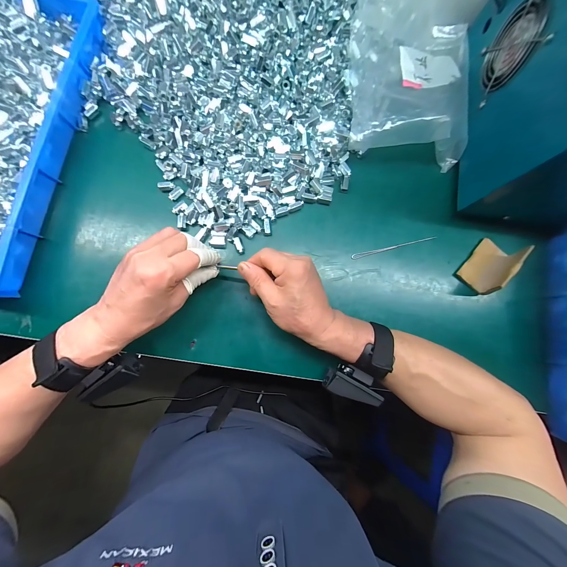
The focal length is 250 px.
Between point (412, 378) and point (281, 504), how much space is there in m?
0.186

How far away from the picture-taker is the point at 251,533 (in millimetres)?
219

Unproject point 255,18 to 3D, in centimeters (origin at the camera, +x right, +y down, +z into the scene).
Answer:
(-3.6, -34.7, 33.3)

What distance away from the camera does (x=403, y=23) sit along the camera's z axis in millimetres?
370

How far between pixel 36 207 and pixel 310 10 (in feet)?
1.468

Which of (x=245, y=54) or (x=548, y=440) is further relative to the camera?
(x=245, y=54)

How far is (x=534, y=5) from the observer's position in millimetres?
275

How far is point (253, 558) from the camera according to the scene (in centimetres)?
19.7

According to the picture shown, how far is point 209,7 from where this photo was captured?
34.7cm

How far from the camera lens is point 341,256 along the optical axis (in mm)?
361

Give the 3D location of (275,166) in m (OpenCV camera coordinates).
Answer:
(-0.011, -0.159, 0.347)

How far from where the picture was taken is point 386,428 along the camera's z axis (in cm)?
79.2

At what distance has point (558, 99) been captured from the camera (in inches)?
13.02

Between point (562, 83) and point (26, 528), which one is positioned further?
point (26, 528)

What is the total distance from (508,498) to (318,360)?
205mm

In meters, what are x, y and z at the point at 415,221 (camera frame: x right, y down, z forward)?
(0.194, -0.092, 0.374)

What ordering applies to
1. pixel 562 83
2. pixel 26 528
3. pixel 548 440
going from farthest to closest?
pixel 26 528
pixel 562 83
pixel 548 440

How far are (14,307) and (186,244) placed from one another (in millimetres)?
266

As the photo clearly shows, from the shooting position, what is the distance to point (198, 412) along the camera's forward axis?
16.95 inches

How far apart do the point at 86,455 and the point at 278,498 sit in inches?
43.69

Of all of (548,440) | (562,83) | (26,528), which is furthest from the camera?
(26,528)

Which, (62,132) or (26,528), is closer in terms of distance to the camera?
(62,132)

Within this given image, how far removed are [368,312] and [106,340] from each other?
0.312 meters
